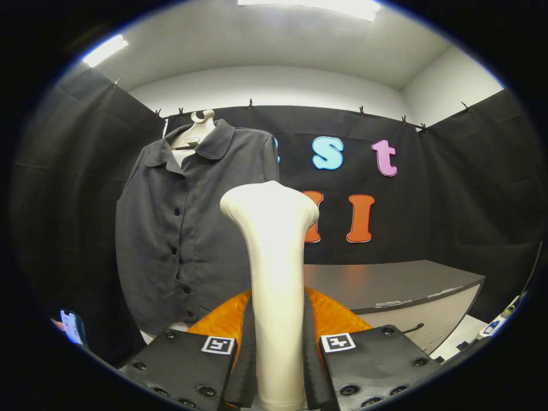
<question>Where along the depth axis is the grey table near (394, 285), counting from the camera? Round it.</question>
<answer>Roughly 34 cm</answer>
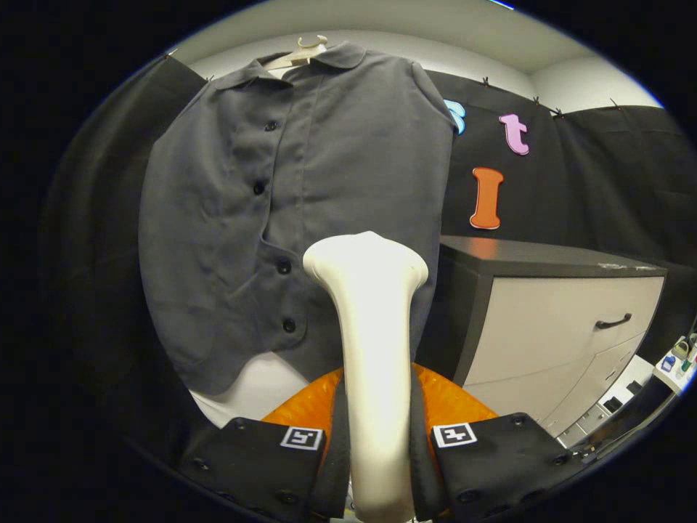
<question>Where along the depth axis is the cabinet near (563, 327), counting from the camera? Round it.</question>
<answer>Roughly 19 cm</answer>
